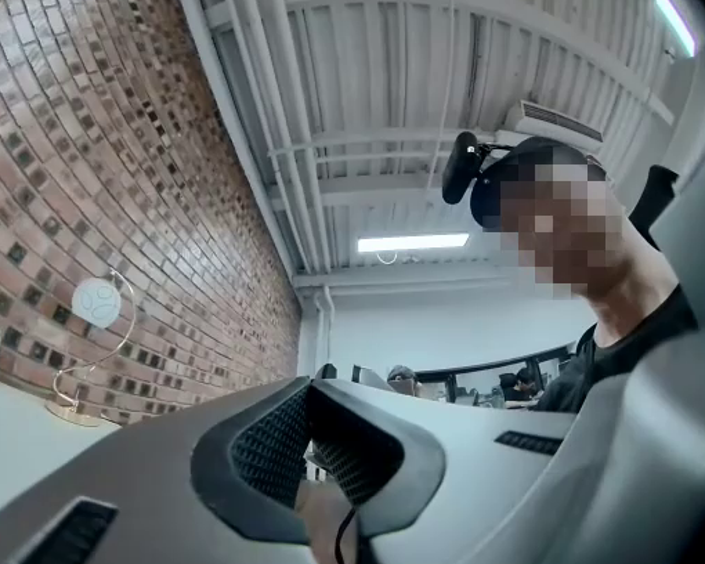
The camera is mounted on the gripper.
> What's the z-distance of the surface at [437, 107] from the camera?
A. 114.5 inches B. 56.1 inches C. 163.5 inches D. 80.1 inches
B
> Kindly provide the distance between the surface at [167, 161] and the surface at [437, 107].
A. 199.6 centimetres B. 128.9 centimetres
A
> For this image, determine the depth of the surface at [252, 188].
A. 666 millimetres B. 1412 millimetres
B
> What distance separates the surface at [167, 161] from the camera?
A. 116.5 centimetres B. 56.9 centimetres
B
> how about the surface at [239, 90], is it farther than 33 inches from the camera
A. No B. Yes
B
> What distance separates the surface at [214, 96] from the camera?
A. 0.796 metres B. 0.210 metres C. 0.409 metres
A
